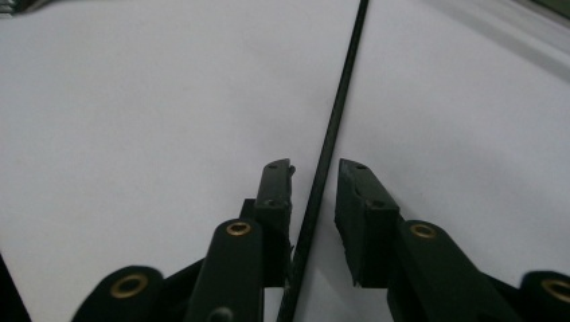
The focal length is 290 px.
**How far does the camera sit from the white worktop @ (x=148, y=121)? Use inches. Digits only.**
5.7

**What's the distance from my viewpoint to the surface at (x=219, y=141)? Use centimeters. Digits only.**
13.5

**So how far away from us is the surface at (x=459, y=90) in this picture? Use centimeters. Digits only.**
13.4

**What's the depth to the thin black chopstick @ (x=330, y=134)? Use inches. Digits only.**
5.1

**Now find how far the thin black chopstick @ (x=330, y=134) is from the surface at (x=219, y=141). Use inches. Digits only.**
2.0

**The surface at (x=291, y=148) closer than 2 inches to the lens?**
no

